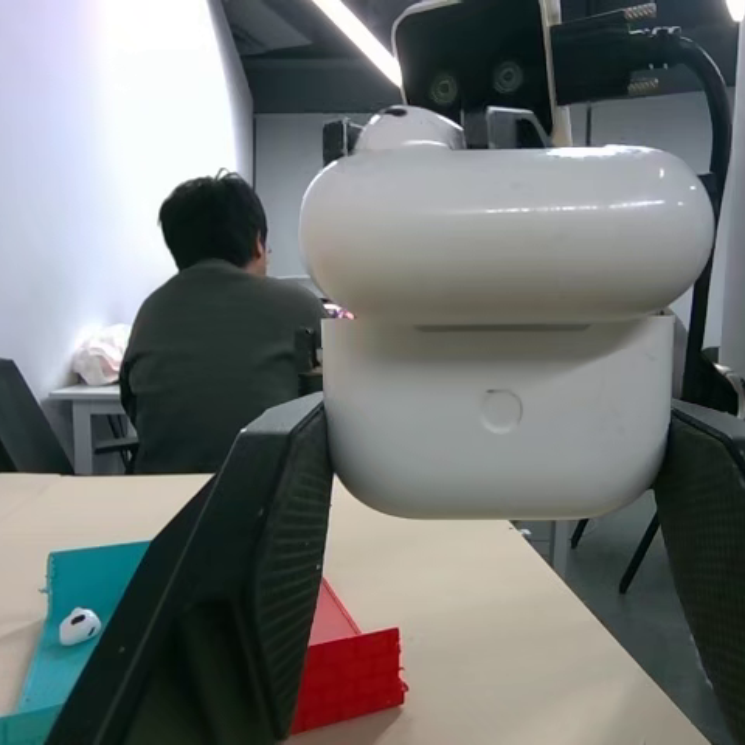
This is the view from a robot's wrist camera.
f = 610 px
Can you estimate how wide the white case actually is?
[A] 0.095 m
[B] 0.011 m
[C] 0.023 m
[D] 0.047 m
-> [D] 0.047 m
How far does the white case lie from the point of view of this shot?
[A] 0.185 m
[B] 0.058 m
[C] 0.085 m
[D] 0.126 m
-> [C] 0.085 m
